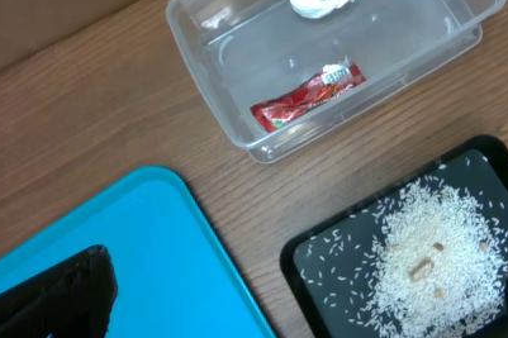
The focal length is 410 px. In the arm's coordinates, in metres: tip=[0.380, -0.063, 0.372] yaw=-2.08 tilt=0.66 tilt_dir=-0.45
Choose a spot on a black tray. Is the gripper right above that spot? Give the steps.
Black tray: at (482, 170)
Where the gripper would land: (324, 225)
Offset right in the image ≈ 0.180 m
Offset up in the image ≈ 0.063 m
Image right, in the arm's axes = (cos(yaw), sin(yaw)) = (cos(-2.08), sin(-2.08)) = (-0.487, -0.873)
Image up, in the arm's axes = (-sin(yaw), cos(yaw)) = (0.873, -0.487)
Move = offset right * image right + offset up * image up = 0.180 * (-0.487, -0.873) + 0.063 * (0.873, -0.487) = (-0.033, -0.188) m
Goal = tip + move = (0.380, -0.063) + (-0.033, -0.188) = (0.347, -0.251) m
Length of the move = sqrt((-0.033)^2 + (-0.188)^2) = 0.191 m
Lined up (within 0.02 m)? 0.191 >= 0.02, so no
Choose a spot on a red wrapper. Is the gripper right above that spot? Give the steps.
Red wrapper: at (341, 76)
Where the gripper would land: (324, 225)
Offset right in the image ≈ 0.020 m
Offset up in the image ≈ 0.173 m
Image right, in the arm's axes = (cos(yaw), sin(yaw)) = (cos(-2.08), sin(-2.08)) = (-0.487, -0.873)
Image up, in the arm's axes = (-sin(yaw), cos(yaw)) = (0.873, -0.487)
Move = offset right * image right + offset up * image up = 0.020 * (-0.487, -0.873) + 0.173 * (0.873, -0.487) = (0.141, -0.102) m
Goal = tip + move = (0.380, -0.063) + (0.141, -0.102) = (0.521, -0.165) m
Length of the move = sqrt(0.141^2 + (-0.102)^2) = 0.174 m
Lined up (within 0.02 m)? 0.174 >= 0.02, so no
